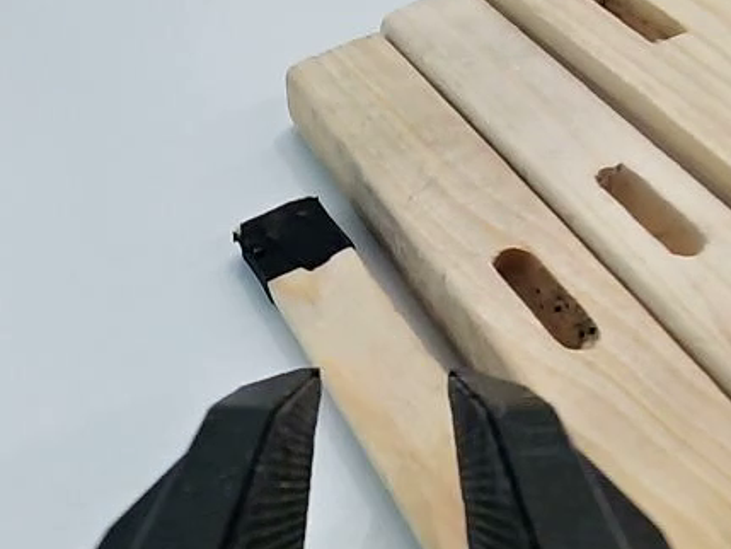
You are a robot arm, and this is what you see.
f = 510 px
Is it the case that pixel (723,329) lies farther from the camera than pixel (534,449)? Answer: Yes.
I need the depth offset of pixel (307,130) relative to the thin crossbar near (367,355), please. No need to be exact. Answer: By about 0.05 metres.
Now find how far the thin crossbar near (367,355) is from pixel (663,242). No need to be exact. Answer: Close to 0.08 metres.
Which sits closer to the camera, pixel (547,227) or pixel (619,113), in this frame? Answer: Pixel (547,227), I think.
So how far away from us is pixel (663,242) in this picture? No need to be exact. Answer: 0.12 metres from the camera.
